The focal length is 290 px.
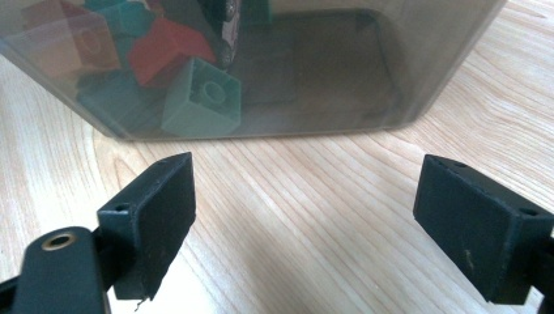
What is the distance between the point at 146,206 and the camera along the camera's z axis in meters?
0.06

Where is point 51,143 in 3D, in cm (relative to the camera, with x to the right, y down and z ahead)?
(-13.9, -0.8, 17.4)

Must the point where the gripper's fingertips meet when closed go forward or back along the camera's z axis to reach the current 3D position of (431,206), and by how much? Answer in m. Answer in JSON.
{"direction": "back", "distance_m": 0.028}

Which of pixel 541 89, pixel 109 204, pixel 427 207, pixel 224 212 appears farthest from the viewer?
pixel 541 89

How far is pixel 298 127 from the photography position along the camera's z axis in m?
0.15

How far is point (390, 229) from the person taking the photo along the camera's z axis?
12.5cm

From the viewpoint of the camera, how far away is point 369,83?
123mm

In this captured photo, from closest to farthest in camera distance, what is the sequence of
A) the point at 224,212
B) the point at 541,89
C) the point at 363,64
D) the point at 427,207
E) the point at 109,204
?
the point at 109,204 → the point at 427,207 → the point at 363,64 → the point at 224,212 → the point at 541,89

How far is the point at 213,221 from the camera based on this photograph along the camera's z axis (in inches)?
5.34

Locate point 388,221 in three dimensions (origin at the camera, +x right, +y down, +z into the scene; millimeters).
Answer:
(50, 29, 127)

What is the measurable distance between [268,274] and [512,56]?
0.20m

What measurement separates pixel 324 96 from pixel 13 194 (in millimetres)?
175

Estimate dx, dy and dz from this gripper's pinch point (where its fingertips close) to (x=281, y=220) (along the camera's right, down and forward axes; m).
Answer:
(-0.006, 0.023, 0.020)

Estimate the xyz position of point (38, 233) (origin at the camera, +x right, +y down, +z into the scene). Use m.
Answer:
(-0.119, 0.039, 0.141)

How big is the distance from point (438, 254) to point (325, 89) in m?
0.08

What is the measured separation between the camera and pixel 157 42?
10.3cm

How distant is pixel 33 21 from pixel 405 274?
165 millimetres

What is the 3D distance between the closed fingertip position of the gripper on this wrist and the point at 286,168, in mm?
36

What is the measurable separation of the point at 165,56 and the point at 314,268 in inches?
4.09

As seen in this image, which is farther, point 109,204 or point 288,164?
point 288,164

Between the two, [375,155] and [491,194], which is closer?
[491,194]

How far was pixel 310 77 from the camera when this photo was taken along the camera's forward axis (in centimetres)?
11.9

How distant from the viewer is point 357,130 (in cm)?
15.2

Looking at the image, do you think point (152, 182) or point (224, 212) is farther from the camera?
point (224, 212)

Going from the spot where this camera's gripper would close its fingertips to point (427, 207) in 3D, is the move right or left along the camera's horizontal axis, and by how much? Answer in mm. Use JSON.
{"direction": "right", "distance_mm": 38}

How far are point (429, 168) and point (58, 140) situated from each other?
0.663 ft

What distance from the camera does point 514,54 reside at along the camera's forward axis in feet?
0.59
